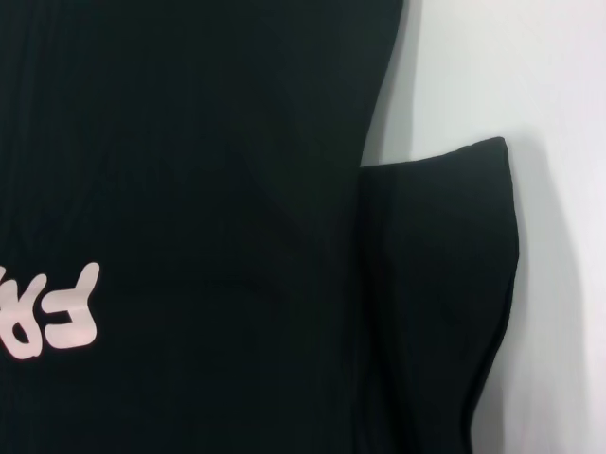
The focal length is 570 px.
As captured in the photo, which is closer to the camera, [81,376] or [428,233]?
[428,233]

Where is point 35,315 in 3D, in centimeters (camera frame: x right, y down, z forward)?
(-14.7, 4.7, 31.1)

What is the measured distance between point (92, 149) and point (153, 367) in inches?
5.40

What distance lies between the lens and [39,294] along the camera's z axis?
0.314 m

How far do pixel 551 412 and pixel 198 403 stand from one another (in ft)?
0.475

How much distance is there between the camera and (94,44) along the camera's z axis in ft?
1.181

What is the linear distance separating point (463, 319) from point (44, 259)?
9.26 inches

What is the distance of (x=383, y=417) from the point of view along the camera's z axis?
0.214 metres

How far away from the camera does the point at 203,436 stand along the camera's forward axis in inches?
9.80

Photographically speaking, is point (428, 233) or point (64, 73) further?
point (64, 73)

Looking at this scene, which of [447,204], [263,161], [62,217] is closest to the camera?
[447,204]

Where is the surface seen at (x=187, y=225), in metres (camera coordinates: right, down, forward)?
(-0.060, -0.001, 0.283)

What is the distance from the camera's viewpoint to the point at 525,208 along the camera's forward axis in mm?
211

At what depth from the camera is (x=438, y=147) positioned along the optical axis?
0.234m

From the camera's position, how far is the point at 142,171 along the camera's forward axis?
1.012 ft

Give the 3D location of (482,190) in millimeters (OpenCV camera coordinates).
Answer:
(66, -14, 218)

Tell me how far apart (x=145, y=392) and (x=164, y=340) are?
25 millimetres

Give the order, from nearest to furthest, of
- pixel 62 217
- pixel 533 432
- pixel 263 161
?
pixel 533 432
pixel 263 161
pixel 62 217

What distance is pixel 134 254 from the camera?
29.4 centimetres

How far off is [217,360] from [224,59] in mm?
155

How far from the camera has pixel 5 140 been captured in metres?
0.378

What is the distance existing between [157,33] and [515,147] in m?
0.218

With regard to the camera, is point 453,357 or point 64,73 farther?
point 64,73
